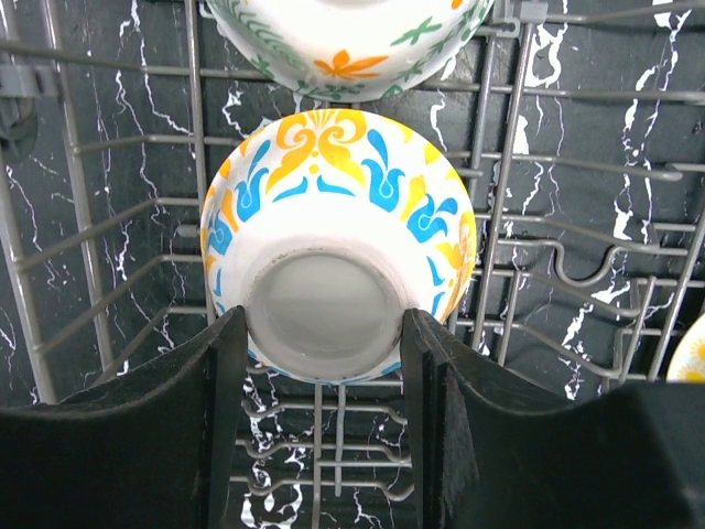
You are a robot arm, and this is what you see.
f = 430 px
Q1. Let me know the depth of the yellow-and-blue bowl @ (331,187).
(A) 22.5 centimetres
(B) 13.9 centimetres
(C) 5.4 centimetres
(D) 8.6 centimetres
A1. B

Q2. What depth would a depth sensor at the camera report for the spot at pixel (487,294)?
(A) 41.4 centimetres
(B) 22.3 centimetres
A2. B

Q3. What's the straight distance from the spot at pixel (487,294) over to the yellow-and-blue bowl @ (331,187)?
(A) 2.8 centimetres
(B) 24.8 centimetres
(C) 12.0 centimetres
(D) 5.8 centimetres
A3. C

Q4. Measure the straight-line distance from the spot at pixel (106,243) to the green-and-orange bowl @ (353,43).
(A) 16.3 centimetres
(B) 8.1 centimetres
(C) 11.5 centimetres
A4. A

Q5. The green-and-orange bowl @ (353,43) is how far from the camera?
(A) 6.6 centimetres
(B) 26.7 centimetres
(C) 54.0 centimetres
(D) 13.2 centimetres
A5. D

